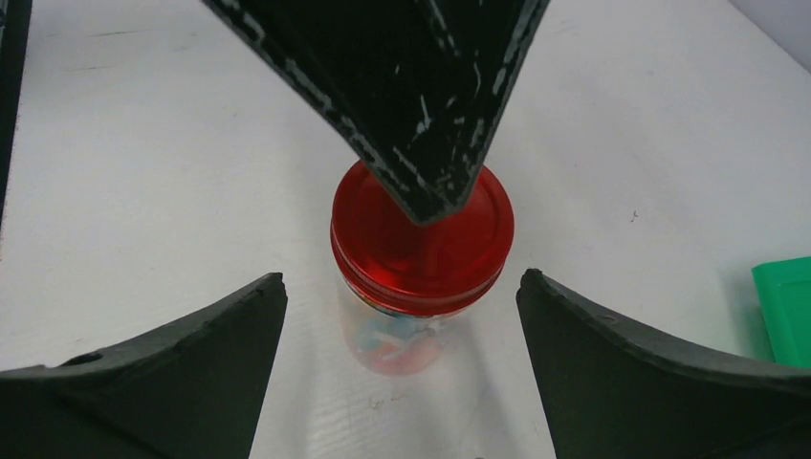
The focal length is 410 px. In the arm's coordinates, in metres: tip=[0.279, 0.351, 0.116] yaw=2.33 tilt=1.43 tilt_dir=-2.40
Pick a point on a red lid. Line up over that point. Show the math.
Red lid: at (424, 270)
Where the gripper would land: (402, 282)
Offset right in the image: about 0.004 m
Offset up in the image: about -0.006 m, after correcting for the viewing angle (in raw pixels, the point is above the landing spot)
Image right, in the arm's axes = (cos(yaw), sin(yaw)) = (cos(2.33), sin(2.33)) = (-0.688, 0.725)
Image up, in the arm's axes = (-sin(yaw), cos(yaw)) = (-0.725, -0.688)
Move = offset right * image right + offset up * image up = 0.004 * (-0.688, 0.725) + (-0.006) * (-0.725, -0.688) = (0.002, 0.007) m
Goal = tip + move = (0.279, 0.351) + (0.002, 0.007) = (0.281, 0.358) m
Length of the move = sqrt(0.002^2 + 0.007^2) = 0.007 m
Already lined up (within 0.02 m)? 0.007 < 0.02, so yes
